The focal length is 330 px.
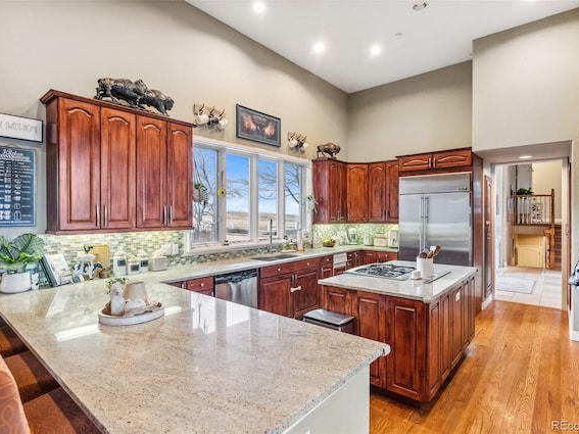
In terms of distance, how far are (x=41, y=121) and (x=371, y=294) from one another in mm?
3079

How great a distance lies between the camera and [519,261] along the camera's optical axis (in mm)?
9232

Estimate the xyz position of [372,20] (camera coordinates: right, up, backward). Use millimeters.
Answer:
(1071, 2533, -4213)

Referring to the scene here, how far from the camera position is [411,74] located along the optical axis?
5.77 meters

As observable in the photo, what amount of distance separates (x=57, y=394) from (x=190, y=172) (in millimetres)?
2382

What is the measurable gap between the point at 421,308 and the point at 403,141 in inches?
169

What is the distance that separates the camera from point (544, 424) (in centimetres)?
233

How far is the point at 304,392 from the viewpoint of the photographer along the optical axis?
1.03 m

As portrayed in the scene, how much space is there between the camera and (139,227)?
3.03 meters

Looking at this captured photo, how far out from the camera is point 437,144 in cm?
563

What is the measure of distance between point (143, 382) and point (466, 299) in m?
3.08

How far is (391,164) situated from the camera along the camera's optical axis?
5756 mm

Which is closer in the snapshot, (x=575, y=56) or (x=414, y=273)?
(x=414, y=273)

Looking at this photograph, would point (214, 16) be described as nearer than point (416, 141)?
Yes

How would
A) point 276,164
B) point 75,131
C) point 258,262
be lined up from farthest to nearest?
point 276,164
point 258,262
point 75,131

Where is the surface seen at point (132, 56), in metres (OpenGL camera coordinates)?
(-1.62, 1.65, -3.37)

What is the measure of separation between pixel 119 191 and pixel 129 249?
2.32ft

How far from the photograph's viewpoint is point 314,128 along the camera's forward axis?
576cm

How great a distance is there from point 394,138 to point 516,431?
4831 millimetres

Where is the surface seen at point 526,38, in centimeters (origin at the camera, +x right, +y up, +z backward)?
(312, 235, -428)

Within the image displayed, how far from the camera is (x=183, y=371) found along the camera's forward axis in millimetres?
1169

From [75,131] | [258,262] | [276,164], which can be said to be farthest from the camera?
[276,164]

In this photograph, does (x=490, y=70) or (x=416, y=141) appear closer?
(x=490, y=70)
